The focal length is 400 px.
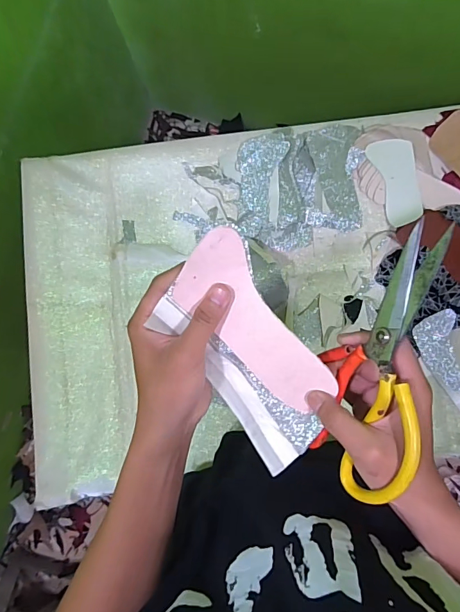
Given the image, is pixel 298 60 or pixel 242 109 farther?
pixel 242 109

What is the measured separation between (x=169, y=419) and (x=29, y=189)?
0.621m

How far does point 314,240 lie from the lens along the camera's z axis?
71.3cm

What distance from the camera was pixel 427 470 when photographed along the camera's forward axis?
11.62 inches

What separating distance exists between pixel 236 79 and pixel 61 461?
1272mm

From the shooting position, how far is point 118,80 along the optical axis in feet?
4.261

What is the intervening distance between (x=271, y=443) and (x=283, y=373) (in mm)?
62

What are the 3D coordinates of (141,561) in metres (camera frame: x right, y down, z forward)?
(-0.072, 0.209, 0.326)

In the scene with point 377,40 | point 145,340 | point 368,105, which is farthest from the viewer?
point 368,105

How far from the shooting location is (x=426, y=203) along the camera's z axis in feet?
2.225

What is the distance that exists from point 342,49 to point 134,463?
1.292m

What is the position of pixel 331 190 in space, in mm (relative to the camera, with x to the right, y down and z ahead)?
(180, -204, 715)

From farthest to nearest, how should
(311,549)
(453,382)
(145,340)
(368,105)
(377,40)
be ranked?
1. (368,105)
2. (377,40)
3. (453,382)
4. (145,340)
5. (311,549)

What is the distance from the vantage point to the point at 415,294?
0.910 feet

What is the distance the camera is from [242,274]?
0.306 m

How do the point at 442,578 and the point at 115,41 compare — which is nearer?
the point at 442,578

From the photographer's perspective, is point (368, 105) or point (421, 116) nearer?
point (421, 116)

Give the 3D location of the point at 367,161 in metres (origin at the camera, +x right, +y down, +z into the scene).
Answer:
(0.244, -0.254, 0.713)

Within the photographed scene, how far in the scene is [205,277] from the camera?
0.308m

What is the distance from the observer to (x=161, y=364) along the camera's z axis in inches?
12.36

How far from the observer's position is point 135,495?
1.062 feet

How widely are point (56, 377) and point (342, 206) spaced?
57.7 centimetres

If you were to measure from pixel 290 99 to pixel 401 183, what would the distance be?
878mm
